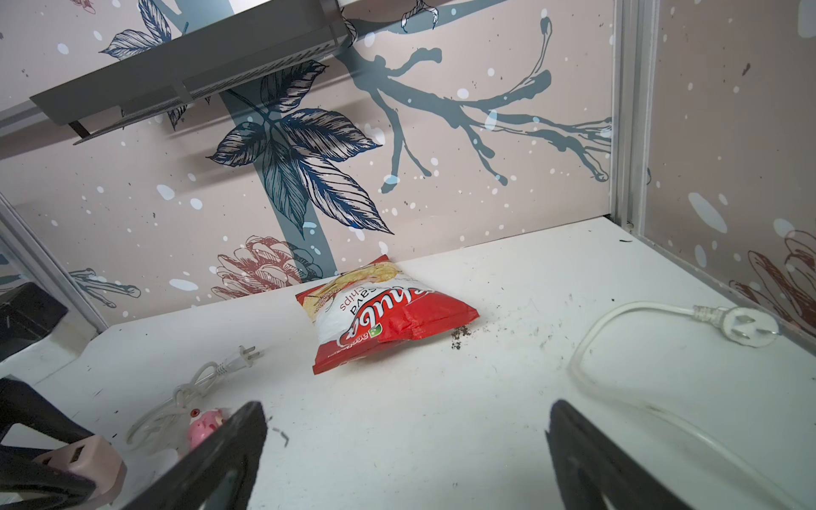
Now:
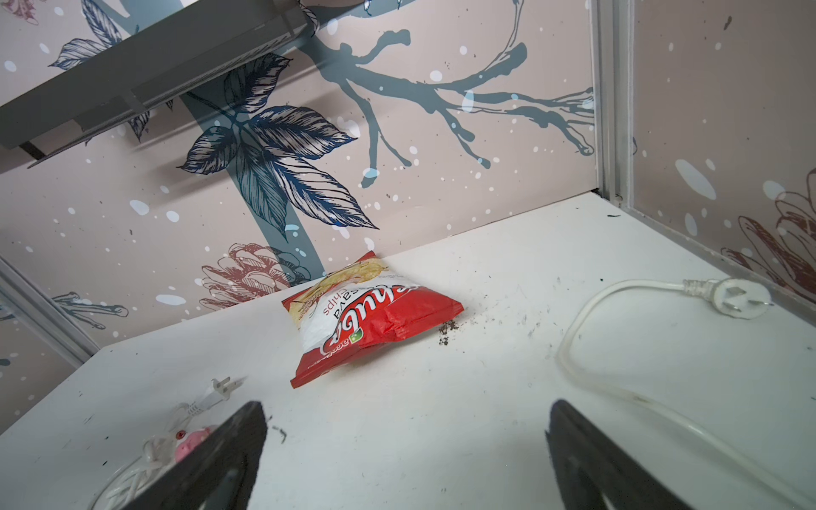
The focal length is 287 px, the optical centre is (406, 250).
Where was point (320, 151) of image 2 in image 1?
[345, 154]
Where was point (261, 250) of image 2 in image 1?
[277, 245]
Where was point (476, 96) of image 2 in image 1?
[499, 115]
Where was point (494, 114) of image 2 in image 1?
[515, 134]
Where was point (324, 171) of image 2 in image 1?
[346, 174]
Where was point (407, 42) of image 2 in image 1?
[438, 60]
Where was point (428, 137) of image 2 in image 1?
[450, 151]
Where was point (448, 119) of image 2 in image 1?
[470, 135]
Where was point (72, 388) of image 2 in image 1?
[80, 362]
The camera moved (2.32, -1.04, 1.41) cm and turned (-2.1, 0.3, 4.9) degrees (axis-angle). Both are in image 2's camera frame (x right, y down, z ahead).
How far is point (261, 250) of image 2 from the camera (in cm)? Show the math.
Same point in image 1: (277, 245)
Lens distortion: small
Corrected for the turn = (277, 245) rotated by (2.1, -0.3, -4.9) degrees = (275, 246)
Disparity in x = 275 - 261 = 14 px
Pixels from centre = 275 - 406 = -131 px
Depth = (focal length · move right - pixels from centre · move ahead) / disparity = (287 · 2.32 - (-131) · 1.41) / 14 = (665.84 - (-184.71)) / 14 = 850.55 / 14 = 60.8 cm
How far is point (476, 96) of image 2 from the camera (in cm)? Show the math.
Same point in image 1: (499, 115)
Lens distortion: small, but non-square pixels can throw off triangulation
Depth by eye ≈ 47.1 cm
